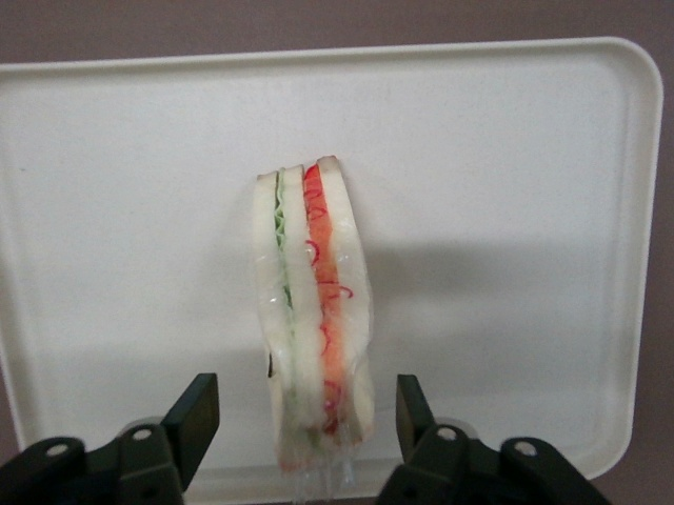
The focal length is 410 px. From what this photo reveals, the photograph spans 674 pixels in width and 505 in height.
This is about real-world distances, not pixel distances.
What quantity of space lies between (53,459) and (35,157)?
19.0 centimetres

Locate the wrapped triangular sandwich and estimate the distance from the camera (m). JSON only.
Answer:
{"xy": [313, 317], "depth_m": 0.176}

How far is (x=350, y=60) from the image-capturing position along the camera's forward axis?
0.22m

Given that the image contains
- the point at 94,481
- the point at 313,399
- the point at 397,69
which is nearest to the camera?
the point at 94,481

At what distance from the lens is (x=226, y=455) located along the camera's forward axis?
10.23 inches

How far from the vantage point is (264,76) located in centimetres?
22.0

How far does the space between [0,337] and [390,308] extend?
0.759 feet

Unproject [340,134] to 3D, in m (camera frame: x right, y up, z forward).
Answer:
(0.000, 0.069, 0.227)

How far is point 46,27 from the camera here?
0.21 meters

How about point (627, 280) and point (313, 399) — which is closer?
point (313, 399)

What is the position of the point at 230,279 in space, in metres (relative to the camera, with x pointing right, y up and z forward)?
(-0.064, -0.012, 0.240)

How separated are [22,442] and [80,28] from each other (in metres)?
0.24

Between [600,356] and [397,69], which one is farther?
[600,356]

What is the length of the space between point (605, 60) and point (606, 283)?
0.420ft

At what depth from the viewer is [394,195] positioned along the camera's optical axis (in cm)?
23.4

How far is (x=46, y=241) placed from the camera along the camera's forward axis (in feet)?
0.76

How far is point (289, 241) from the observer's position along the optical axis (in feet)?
0.61

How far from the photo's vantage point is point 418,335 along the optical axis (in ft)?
0.82
